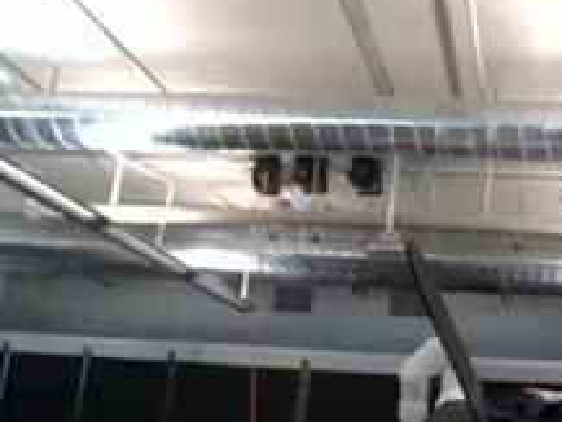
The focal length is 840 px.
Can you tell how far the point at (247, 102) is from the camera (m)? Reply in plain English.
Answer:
About 4.36 metres.
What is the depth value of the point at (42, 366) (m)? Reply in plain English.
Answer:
About 5.06 metres from the camera.
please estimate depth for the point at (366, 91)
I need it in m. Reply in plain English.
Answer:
4.25 metres, roughly.
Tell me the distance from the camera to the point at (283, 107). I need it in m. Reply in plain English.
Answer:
Somewhere near 4.30 metres.
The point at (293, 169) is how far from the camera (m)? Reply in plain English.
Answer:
Depth: 4.95 metres.
